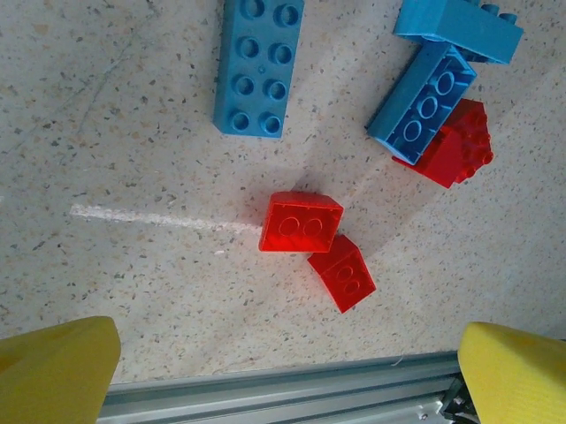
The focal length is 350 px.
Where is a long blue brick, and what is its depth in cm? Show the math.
Pixel: (258, 64)
Edge pixels: (219, 63), (293, 70)
Apparent size = sqrt((293 - 219)^2 + (70 - 63)^2) = 74 px
Actual size ≈ 3.5 cm
Depth = focal length * actual size / apparent size = 350 * 3.5 / 74 = 16.6 cm
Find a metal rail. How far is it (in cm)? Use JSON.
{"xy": [266, 392], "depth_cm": 29.7}
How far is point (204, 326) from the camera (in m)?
0.238
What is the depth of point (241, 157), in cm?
19.5
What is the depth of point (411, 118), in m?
0.203
